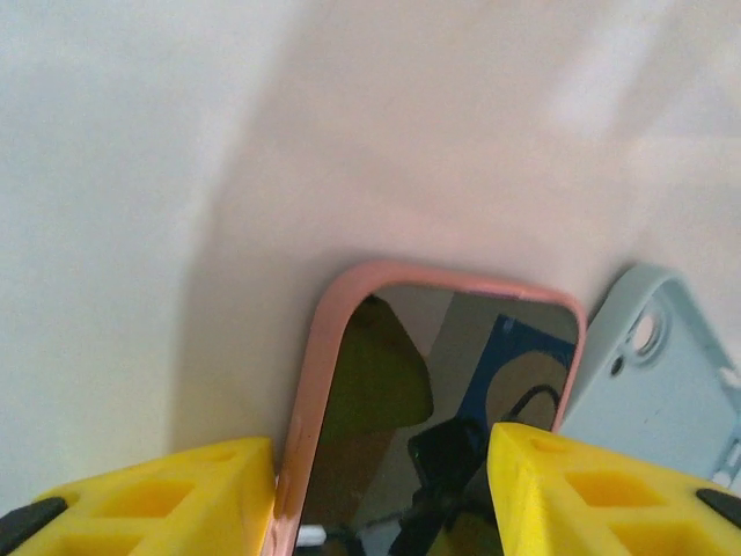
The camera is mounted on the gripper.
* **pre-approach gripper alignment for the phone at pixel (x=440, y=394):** 0.5 in right; 0.2 in up
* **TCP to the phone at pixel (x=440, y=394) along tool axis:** 0.4 in
